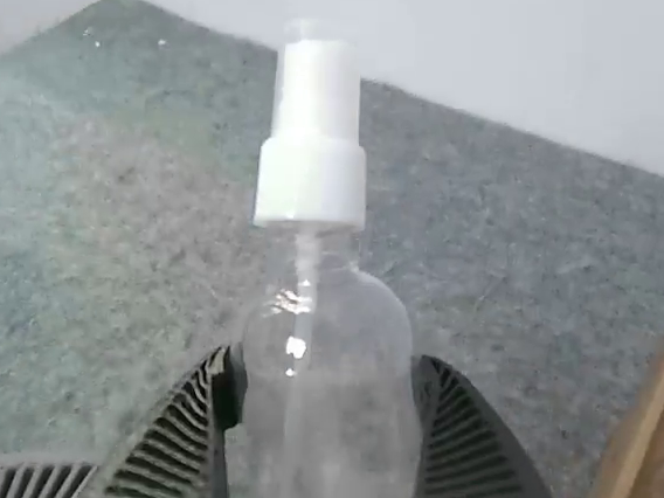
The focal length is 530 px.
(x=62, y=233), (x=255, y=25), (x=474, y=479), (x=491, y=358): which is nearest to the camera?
(x=474, y=479)

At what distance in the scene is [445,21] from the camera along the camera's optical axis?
0.374 metres

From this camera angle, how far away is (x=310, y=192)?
0.359ft

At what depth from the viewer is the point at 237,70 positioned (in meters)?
0.446

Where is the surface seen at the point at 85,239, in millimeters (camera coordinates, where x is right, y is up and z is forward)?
(-158, 6, 345)

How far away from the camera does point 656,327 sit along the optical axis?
0.906ft

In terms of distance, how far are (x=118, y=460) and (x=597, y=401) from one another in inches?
9.38

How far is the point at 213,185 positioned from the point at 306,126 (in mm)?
264

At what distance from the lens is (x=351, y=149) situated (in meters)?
0.113

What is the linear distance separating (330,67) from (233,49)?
0.390 metres

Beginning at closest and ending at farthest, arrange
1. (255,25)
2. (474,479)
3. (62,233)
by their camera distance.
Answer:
(474,479), (62,233), (255,25)

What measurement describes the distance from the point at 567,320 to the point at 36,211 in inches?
13.56

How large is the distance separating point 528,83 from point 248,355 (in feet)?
1.057

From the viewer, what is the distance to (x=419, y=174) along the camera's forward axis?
35.8cm

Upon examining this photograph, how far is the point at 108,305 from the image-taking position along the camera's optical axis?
31.2 cm

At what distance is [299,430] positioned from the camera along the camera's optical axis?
0.384ft

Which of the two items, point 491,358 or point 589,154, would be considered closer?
point 491,358

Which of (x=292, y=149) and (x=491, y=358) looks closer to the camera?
(x=292, y=149)

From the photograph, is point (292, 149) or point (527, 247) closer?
point (292, 149)

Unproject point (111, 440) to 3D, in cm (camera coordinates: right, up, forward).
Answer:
(-10.8, -9.4, 26.3)

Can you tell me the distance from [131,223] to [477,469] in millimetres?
308

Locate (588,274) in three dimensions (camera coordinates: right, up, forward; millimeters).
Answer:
(149, -15, 301)

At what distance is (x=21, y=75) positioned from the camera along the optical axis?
0.470 meters
